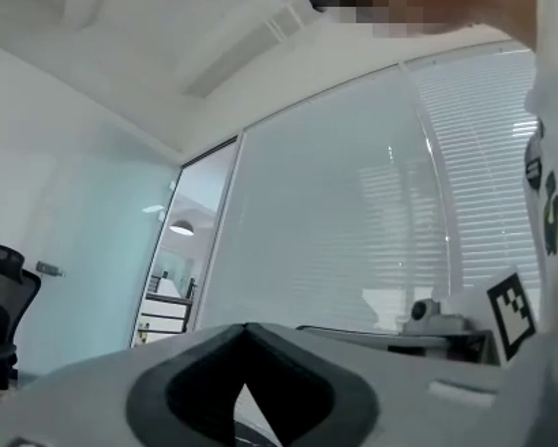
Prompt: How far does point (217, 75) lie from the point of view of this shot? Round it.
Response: That's 219 centimeters.

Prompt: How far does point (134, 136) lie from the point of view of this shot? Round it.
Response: That's 168 centimeters.

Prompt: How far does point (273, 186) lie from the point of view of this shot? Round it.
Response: That's 110 centimeters.

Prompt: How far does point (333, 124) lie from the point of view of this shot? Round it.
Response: That's 101 centimeters.

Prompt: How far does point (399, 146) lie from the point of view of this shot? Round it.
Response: That's 78 centimeters.

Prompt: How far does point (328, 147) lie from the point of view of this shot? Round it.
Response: That's 98 centimeters.

